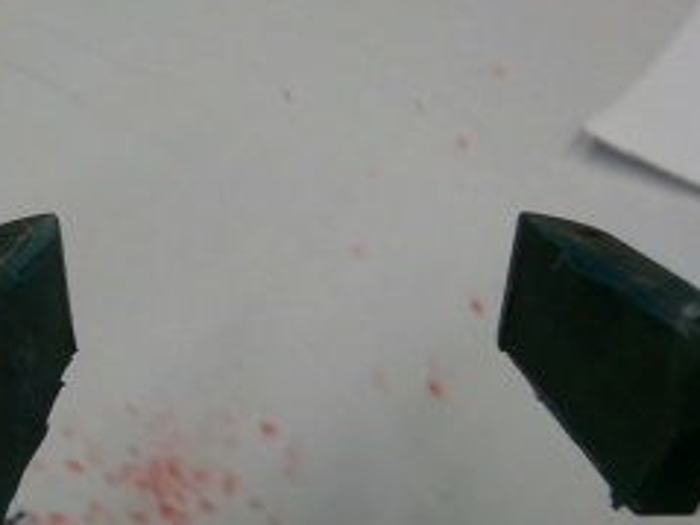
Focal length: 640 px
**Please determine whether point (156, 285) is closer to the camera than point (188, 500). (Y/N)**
N

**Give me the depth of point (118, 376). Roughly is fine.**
Approximately 18 cm

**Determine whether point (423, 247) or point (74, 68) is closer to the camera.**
Point (423, 247)

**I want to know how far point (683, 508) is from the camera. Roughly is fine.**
Approximately 8 cm

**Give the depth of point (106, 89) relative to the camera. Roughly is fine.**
Approximately 27 cm

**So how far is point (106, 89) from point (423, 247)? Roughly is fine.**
Approximately 16 cm

